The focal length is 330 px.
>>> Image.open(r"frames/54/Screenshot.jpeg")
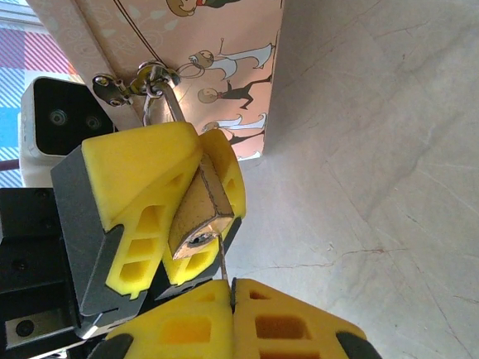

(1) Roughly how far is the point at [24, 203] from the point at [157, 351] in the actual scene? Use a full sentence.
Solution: The direct distance between the point at [24, 203] and the point at [157, 351] works out to 10.8 cm.
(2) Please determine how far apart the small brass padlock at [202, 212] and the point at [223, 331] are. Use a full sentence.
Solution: Measured in 3D, the distance from the small brass padlock at [202, 212] to the point at [223, 331] is 4.4 cm.
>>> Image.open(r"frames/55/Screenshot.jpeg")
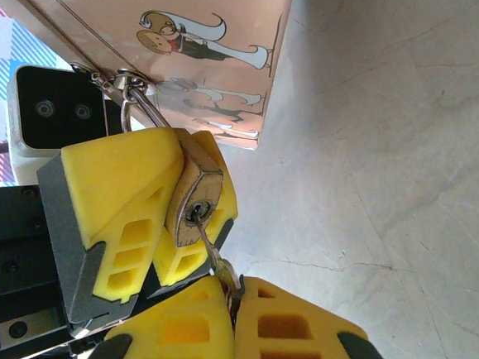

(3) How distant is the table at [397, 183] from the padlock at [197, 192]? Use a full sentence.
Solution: The padlock at [197, 192] and the table at [397, 183] sit about 11.9 cm from each other.
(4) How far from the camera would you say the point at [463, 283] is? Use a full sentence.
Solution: The depth at the point at [463, 283] is 13.7 cm.
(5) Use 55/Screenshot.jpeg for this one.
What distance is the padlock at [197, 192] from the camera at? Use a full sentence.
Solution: The camera is separated from the padlock at [197, 192] by 9.5 cm.
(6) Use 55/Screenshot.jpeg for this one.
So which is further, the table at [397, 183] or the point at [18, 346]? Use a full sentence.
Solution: Of the table at [397, 183] and the point at [18, 346], the one with the larger depth is the table at [397, 183].
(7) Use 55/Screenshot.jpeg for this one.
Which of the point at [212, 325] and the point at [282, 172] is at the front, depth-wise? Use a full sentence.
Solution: Between the point at [212, 325] and the point at [282, 172], the one that comes first in depth is the point at [212, 325].
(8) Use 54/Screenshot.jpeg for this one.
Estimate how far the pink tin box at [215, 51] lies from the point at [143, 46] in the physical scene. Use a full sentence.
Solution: Between the point at [143, 46] and the pink tin box at [215, 51], the distance is 2.8 cm.
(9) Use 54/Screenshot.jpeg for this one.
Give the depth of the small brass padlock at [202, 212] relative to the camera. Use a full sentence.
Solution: The small brass padlock at [202, 212] sits 10.3 cm from the camera.
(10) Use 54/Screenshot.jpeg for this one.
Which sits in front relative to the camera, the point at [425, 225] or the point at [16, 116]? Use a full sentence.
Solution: Between the point at [425, 225] and the point at [16, 116], the one more in the foreground is the point at [425, 225].
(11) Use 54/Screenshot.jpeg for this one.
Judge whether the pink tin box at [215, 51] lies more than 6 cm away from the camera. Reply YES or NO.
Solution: YES
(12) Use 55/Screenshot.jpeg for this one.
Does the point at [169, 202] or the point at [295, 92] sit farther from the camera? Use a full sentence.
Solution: Of the pair the point at [169, 202] and the point at [295, 92], the one farther out is the point at [295, 92].
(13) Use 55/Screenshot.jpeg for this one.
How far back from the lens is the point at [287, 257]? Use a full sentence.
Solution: The depth of the point at [287, 257] is 25.9 cm.
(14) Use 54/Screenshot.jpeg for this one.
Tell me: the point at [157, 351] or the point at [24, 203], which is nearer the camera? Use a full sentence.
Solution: The point at [157, 351] and the point at [24, 203] differ in depth, and the closer of them is the point at [157, 351].
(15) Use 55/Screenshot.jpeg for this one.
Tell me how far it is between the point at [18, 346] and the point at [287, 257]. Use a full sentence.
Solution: The point at [18, 346] and the point at [287, 257] sit about 18.5 cm from each other.
